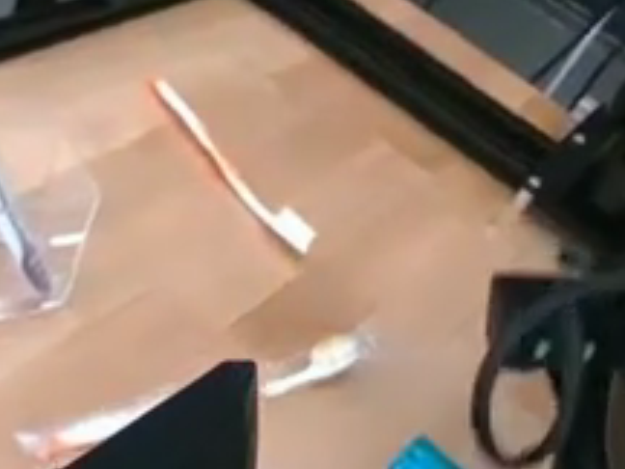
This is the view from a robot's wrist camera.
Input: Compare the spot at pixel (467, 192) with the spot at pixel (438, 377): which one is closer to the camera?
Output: the spot at pixel (438, 377)
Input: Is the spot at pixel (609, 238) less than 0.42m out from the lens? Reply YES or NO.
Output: NO
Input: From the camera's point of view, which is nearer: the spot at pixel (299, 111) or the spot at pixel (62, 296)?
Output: the spot at pixel (62, 296)
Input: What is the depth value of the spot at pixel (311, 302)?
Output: 0.568m
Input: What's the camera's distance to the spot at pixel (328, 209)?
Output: 0.643m
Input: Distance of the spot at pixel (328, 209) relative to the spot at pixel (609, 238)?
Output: 0.228m
